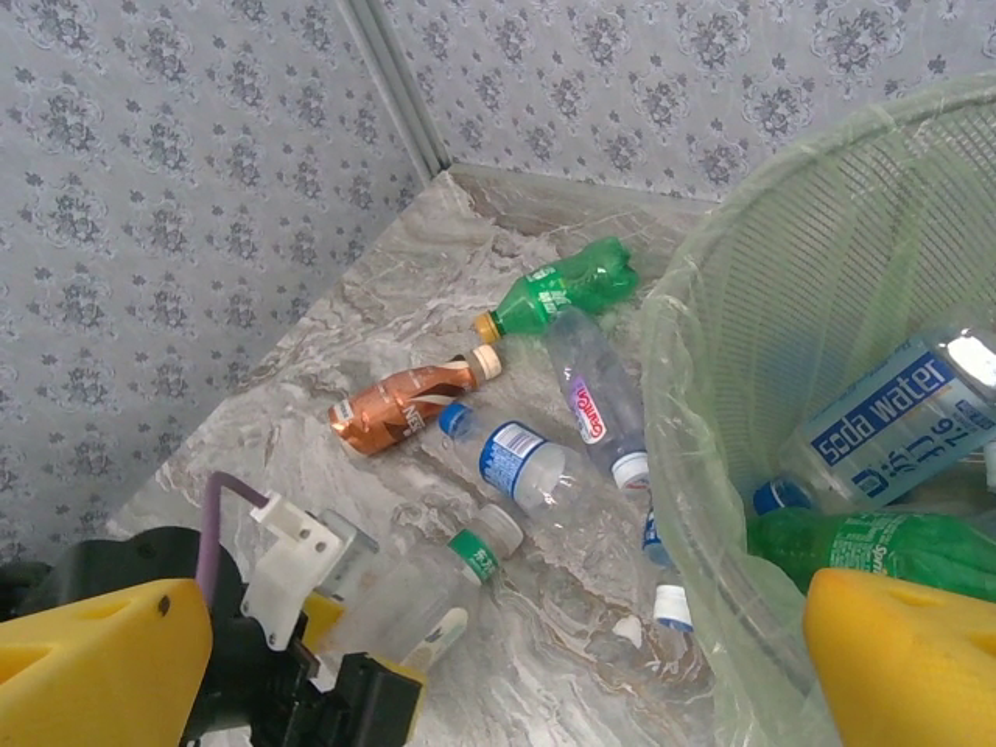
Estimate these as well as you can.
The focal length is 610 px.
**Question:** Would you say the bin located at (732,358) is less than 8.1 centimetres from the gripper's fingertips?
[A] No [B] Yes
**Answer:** [A]

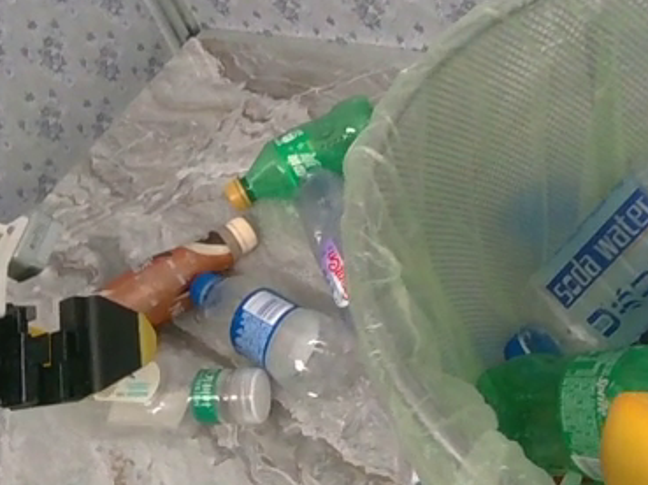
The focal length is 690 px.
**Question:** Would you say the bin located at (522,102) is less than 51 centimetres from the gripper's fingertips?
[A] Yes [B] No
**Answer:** [A]

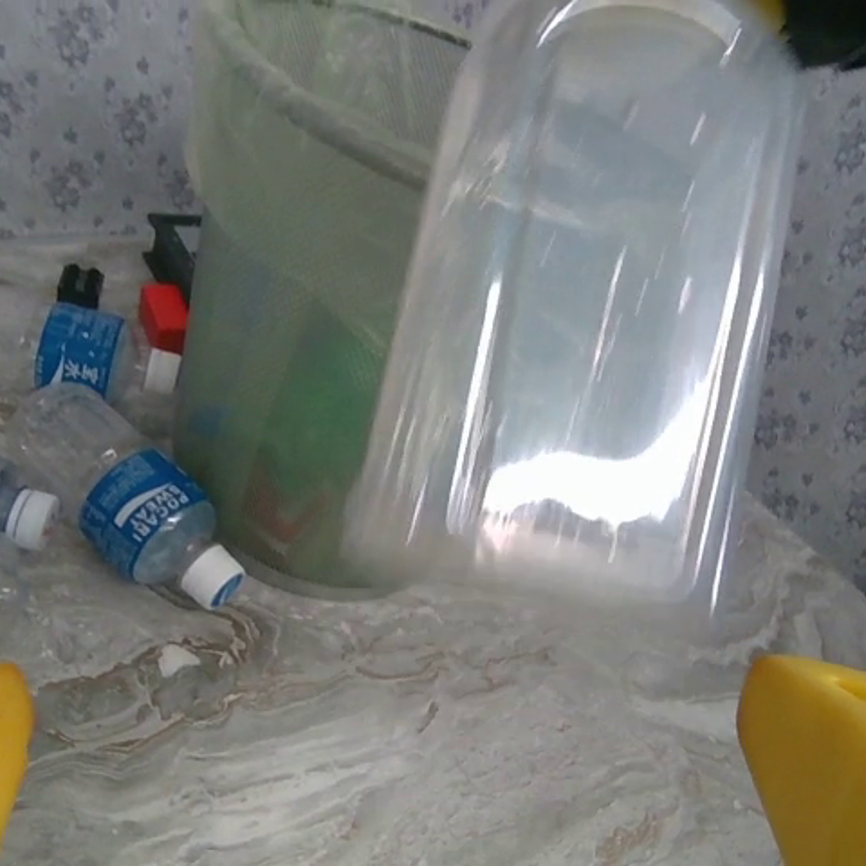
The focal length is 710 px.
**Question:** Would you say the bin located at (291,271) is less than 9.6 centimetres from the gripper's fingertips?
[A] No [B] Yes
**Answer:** [A]

